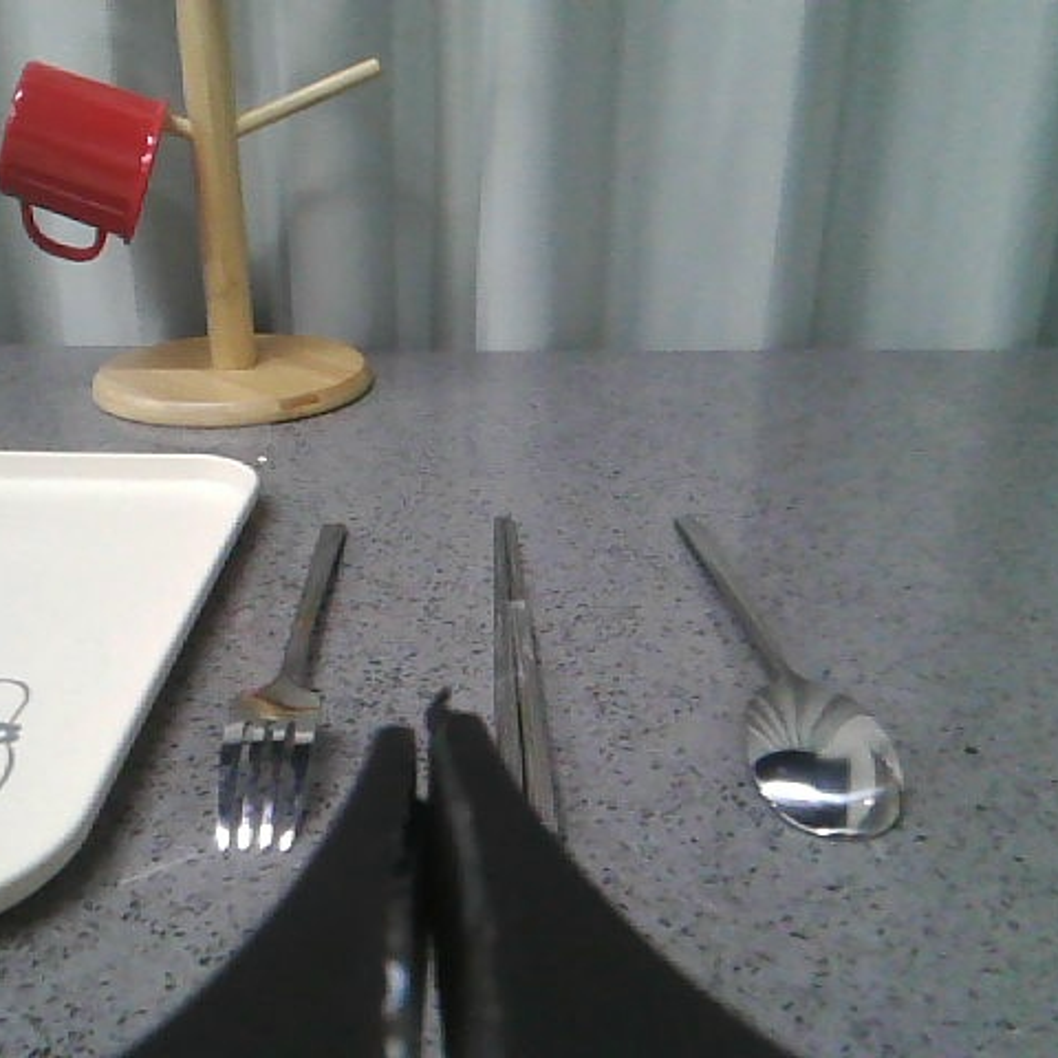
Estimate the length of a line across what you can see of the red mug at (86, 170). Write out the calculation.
Actual size ~ 6.8 cm
Opposite edges: (0, 144), (146, 189)
Apparent size = sqrt((146 - 0)**2 + (189 - 144)**2) = 153 px
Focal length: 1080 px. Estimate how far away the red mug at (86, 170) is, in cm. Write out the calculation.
Distance = focal length * actual size / apparent size = 1080 * 6.8 / 153 = 48.0 cm
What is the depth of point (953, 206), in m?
0.617
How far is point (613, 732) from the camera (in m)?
0.295
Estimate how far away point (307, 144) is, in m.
0.621
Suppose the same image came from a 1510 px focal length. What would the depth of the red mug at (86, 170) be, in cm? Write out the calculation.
Distance = focal length * actual size / apparent size = 1510 * 6.8 / 153 = 67.1 cm
